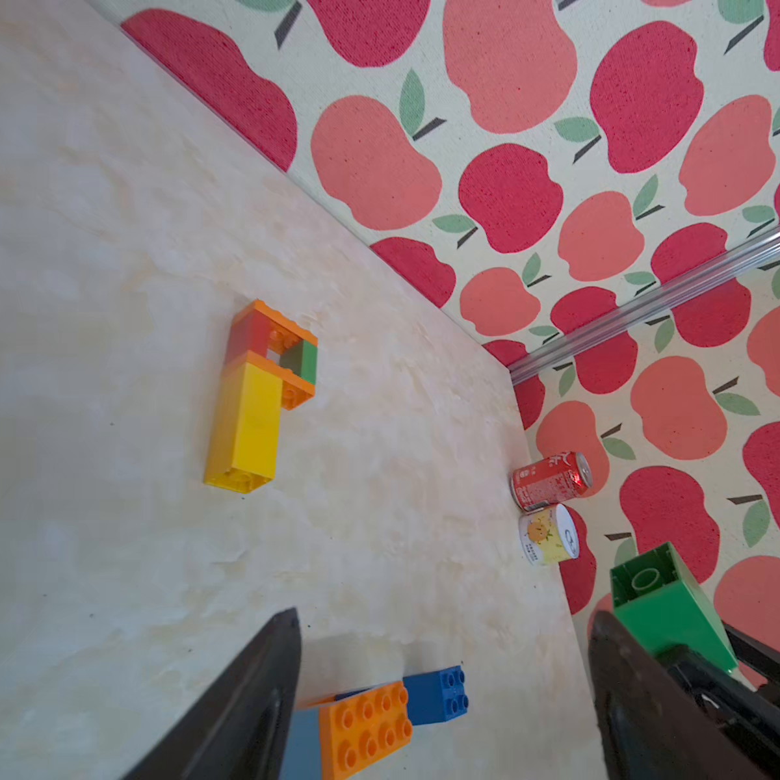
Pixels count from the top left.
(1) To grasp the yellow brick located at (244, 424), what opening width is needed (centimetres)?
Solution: Roughly 4.3 cm.
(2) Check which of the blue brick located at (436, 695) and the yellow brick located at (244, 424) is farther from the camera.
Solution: The blue brick.
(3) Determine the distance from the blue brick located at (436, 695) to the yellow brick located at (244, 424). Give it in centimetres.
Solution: Roughly 24.4 cm.
